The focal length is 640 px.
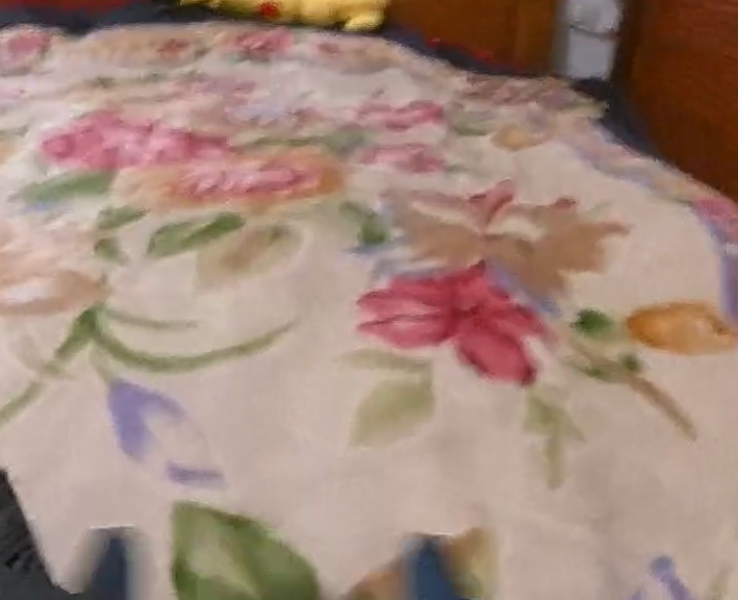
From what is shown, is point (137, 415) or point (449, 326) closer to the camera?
point (137, 415)

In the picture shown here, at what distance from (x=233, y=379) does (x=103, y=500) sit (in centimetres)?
10.9

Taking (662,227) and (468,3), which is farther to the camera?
(468,3)

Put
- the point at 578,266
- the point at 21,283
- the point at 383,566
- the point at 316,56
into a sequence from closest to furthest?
the point at 383,566, the point at 21,283, the point at 578,266, the point at 316,56

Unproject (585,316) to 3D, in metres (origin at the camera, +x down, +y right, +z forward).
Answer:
(0.009, 0.163, 0.464)

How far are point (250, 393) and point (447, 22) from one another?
1.40 m

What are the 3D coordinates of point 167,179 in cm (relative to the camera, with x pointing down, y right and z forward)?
(-12.4, -19.8, 61.3)

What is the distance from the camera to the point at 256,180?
63.2 centimetres

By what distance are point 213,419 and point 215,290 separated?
13.0cm

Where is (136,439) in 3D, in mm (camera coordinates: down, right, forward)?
(68, -115, 300)

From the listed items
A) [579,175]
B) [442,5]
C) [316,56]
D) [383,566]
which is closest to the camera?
[383,566]

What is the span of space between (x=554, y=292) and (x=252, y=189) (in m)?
0.30

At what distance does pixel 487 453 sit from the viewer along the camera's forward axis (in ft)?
1.05

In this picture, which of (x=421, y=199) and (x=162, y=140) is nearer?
(x=421, y=199)

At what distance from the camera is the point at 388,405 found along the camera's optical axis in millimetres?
345

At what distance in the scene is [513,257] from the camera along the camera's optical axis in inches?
20.81

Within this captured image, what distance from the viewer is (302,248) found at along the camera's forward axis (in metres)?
0.49

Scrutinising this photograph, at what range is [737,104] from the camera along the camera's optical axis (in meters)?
0.88

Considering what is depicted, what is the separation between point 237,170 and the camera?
658 mm

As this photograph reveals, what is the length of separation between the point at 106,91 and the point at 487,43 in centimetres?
97.9

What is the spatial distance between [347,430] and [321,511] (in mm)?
57

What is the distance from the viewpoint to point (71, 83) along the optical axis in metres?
0.94

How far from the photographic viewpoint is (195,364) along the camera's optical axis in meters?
0.36
